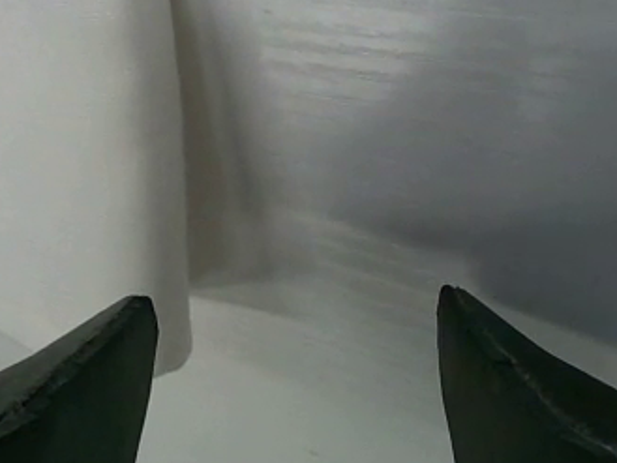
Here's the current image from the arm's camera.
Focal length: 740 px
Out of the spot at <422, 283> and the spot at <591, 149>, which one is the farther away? the spot at <422, 283>
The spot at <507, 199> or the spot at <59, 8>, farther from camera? the spot at <59, 8>
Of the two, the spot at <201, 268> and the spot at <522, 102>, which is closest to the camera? the spot at <522, 102>
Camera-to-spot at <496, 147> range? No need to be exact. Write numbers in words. one hundred thirty-seven millimetres
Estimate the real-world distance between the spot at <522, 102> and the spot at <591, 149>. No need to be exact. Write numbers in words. fourteen millimetres
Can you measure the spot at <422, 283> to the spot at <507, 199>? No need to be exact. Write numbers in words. thirty-one millimetres
